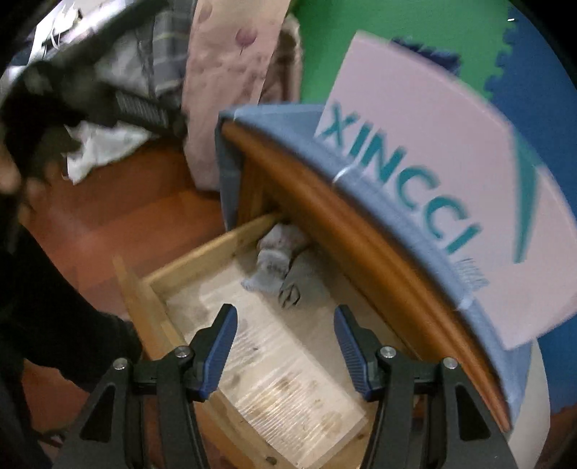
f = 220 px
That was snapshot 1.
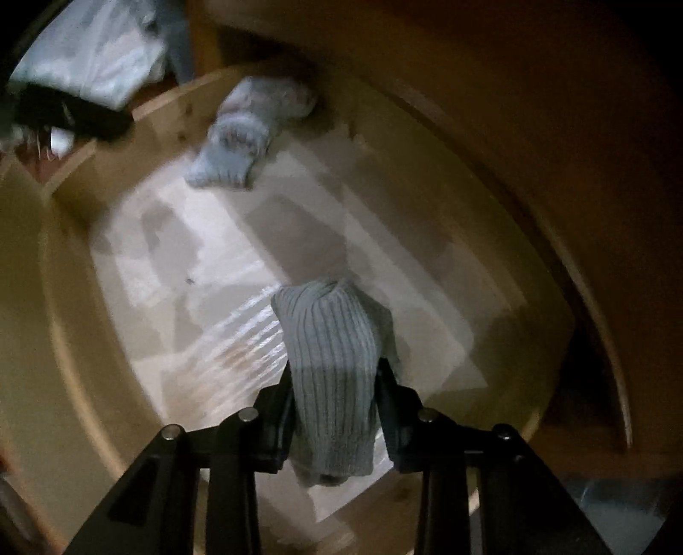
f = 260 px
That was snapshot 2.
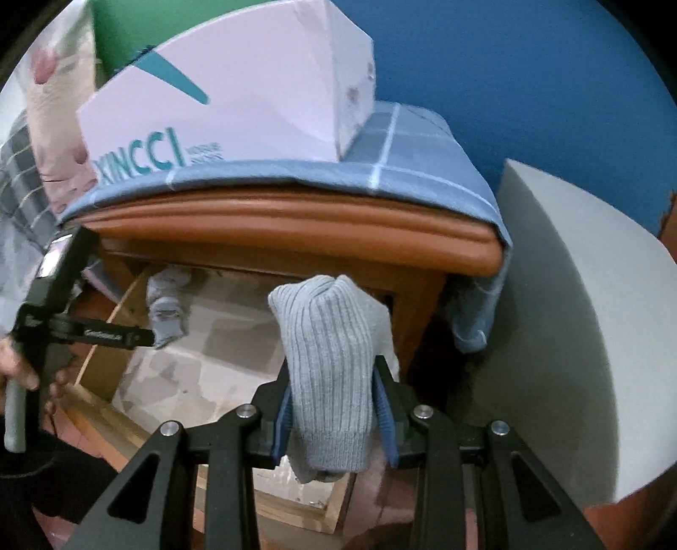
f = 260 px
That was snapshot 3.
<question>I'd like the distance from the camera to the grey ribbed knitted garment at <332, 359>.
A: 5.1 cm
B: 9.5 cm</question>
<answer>B</answer>
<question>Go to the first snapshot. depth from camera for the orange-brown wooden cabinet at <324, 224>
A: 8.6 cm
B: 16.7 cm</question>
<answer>B</answer>
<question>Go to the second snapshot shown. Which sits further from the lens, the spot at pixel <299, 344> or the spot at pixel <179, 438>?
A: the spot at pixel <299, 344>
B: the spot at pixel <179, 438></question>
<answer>A</answer>
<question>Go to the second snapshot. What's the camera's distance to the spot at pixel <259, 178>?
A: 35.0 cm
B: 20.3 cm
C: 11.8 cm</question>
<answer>B</answer>
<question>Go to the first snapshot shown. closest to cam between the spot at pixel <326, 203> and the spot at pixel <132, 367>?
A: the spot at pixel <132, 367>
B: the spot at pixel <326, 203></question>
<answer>A</answer>
